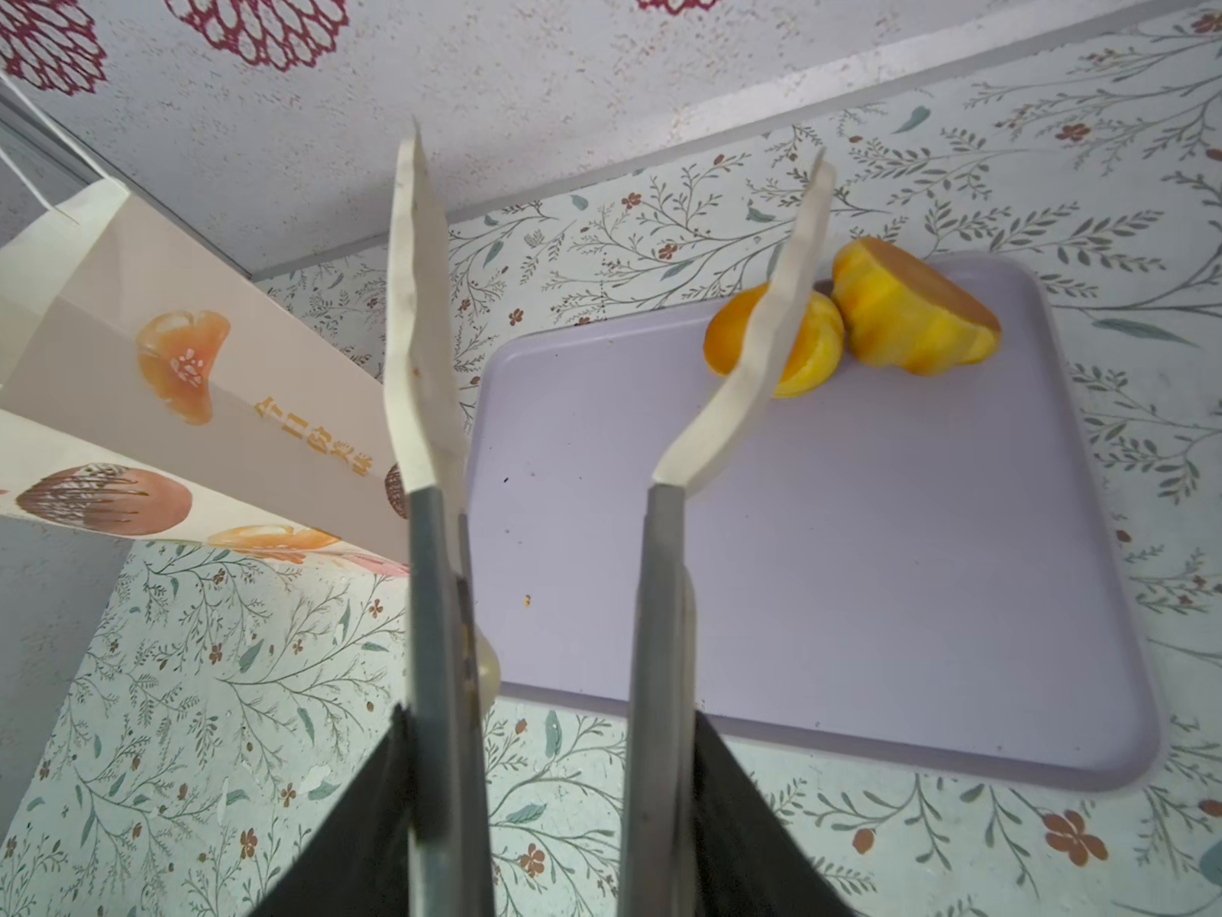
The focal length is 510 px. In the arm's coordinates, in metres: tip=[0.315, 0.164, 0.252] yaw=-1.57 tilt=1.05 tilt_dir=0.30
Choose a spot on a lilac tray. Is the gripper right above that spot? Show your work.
Lilac tray: pixel (912, 609)
Spot straight below the gripper: (547, 739)
Error right in the picture ≈ 0.094 m
Error up in the picture ≈ 0.056 m
Picture right, in the arm's axes = (cos(yaw), sin(yaw)) = (cos(-1.57), sin(-1.57)) = (0.001, -1.000)
Picture up, in the arm's axes = (-sin(yaw), cos(yaw)) = (1.000, 0.001)
Move = error right × picture right + error up × picture up = 0.094 × (0.001, -1.000) + 0.056 × (1.000, 0.001) = (0.056, -0.094) m
Goal = tip + move = (0.315, 0.164) + (0.056, -0.094) = (0.371, 0.070) m
Distance to move = √(0.056² + (-0.094)²) = 0.109 m
Lined up (within 0.02 m)? 0.109 ≥ 0.02, so no
